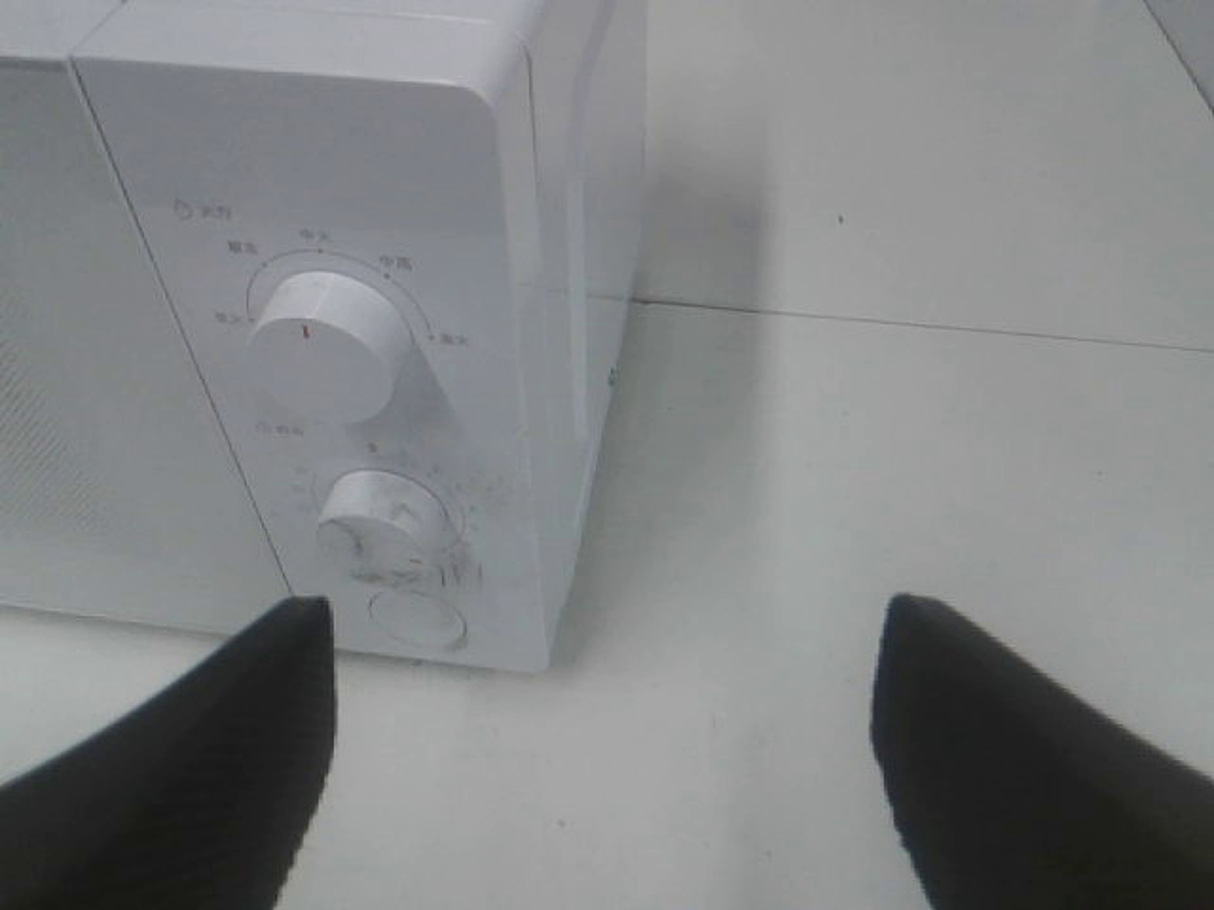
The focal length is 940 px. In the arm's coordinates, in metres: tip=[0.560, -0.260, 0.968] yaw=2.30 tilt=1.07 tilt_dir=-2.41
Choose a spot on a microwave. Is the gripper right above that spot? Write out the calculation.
Microwave: at (114, 399)
Where the gripper would land: below the image
Error right in the image ≈ -0.144 m
Error up in the image ≈ 0.136 m
Image right, in the arm's axes = (cos(yaw), sin(yaw)) = (cos(2.30), sin(2.30)) = (-0.666, 0.746)
Image up, in the arm's axes = (-sin(yaw), cos(yaw)) = (-0.746, -0.666)
Move = error right × image right + error up × image up = -0.144 × (-0.666, 0.746) + 0.136 × (-0.746, -0.666) = (-0.006, -0.198) m
Target = tip + move = (0.560, -0.260) + (-0.006, -0.198) = (0.554, -0.458) m
Distance to move = √((-0.006)² + (-0.198)²) = 0.198 m
Lined up (within 0.02 m)? 0.198 ≥ 0.02, so no
